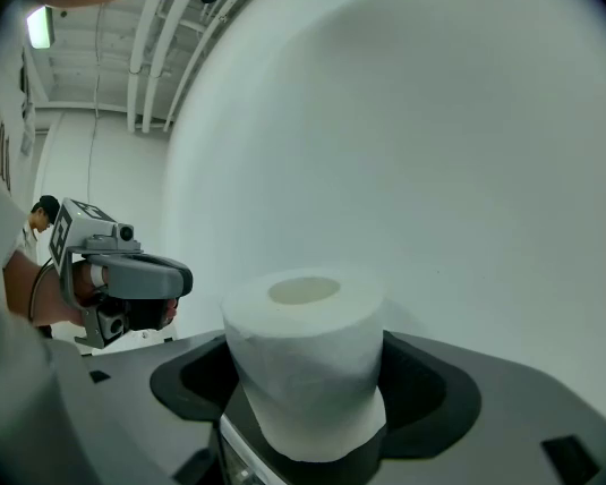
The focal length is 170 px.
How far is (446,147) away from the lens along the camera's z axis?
9.0 centimetres

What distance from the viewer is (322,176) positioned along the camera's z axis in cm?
16.3

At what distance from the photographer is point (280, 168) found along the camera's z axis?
0.207 metres

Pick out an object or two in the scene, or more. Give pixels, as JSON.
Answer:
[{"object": "white toilet paper roll", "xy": [304, 354]}]

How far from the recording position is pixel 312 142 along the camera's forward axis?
0.171 metres

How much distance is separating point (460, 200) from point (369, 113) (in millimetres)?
105

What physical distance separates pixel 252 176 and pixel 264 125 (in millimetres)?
83

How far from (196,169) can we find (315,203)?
21.09 inches

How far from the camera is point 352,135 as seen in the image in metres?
0.139

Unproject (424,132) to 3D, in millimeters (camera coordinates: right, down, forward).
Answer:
(90, -83, 99)

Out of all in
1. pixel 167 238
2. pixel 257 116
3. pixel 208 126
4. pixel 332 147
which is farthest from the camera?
pixel 167 238

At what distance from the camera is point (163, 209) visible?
1.271 metres

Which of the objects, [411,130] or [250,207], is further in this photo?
[250,207]

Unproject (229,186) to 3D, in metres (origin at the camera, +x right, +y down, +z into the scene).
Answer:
(-0.142, -0.108, 0.308)

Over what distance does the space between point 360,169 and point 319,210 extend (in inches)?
2.12

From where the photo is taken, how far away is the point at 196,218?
46.6 centimetres

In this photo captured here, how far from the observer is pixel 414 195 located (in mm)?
108

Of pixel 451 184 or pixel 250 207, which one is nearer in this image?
pixel 451 184
